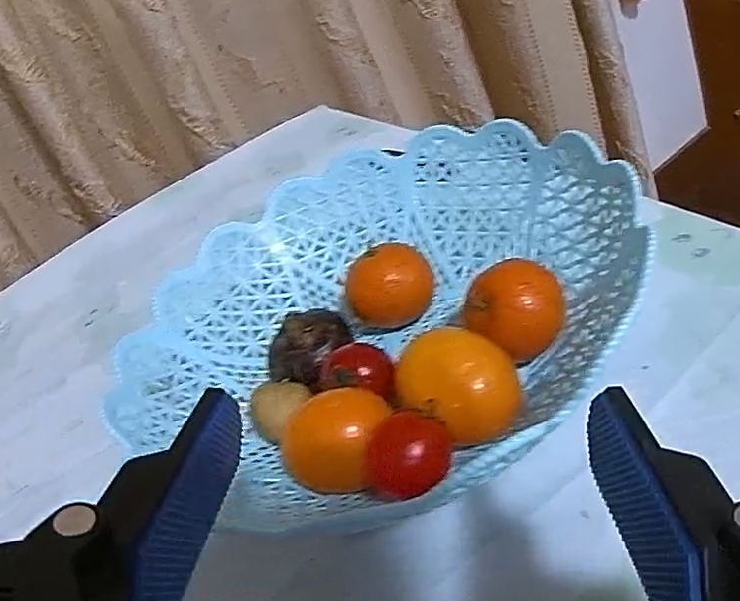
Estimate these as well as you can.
The distance between the lens and point (150, 542) is 8 centimetres.
The distance separating point (535, 281) and point (13, 493) is roughly 30 centimetres.
Of the pair point (31, 323) and point (606, 303), the one farther out is point (31, 323).
From point (150, 542) to point (31, 323) it is 48 centimetres.
The distance from the camera to point (535, 281) comes out to 21 centimetres.
Of the two, point (294, 575) and point (13, 493), the one nearest the camera is point (294, 575).
Seen from the camera, point (573, 172) lies at a depth of 23 centimetres.
